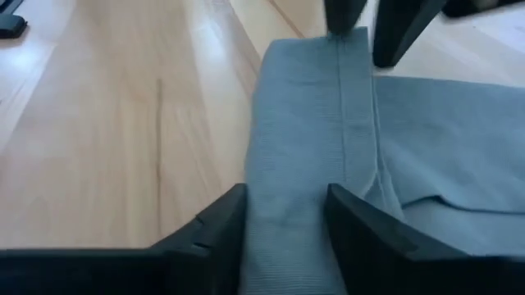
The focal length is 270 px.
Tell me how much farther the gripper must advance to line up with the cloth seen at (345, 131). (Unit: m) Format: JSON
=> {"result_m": 0.025}
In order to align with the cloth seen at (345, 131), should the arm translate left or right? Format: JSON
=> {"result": "right"}
